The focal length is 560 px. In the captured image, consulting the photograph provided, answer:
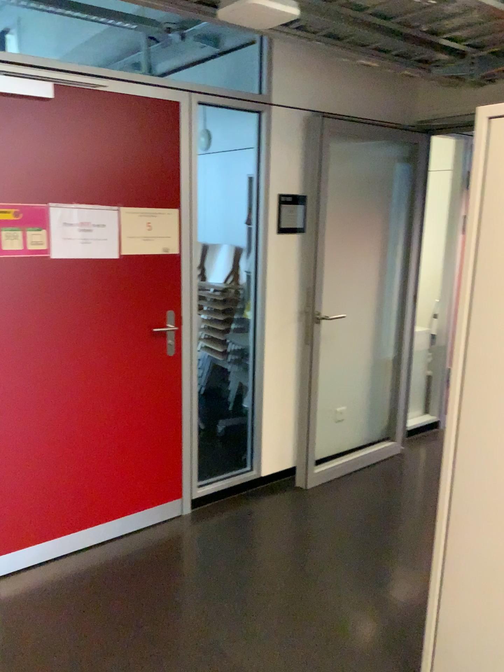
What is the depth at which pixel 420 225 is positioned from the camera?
3.59 m

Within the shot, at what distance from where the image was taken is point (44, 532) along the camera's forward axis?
2564 millimetres

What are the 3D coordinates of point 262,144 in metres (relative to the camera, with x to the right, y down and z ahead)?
(0.06, -0.96, 2.91)

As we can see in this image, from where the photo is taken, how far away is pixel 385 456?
12.3ft

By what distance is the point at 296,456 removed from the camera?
3.34 m

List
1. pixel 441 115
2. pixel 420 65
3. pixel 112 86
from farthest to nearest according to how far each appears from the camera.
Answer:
pixel 441 115 → pixel 420 65 → pixel 112 86

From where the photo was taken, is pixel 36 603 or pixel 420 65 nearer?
pixel 36 603

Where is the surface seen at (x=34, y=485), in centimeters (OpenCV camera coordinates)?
(-96, 70, 249)

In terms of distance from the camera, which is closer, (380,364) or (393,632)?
(393,632)

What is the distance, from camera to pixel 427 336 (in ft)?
13.3

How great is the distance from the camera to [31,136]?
2.21m

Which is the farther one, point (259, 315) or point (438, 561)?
point (259, 315)

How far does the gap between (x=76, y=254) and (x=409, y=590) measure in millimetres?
2045

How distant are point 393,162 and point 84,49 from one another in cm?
287

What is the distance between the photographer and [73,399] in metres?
2.53

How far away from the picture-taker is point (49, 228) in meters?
2.33

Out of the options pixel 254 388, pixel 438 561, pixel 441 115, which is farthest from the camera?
pixel 441 115

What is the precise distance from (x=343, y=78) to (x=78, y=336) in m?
2.01

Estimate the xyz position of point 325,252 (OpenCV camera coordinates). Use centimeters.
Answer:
(43, -44, 324)

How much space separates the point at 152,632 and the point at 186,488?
2.90 feet

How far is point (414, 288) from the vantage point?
3.69 metres

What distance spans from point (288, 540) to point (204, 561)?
0.44 m

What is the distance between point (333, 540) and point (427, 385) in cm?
180
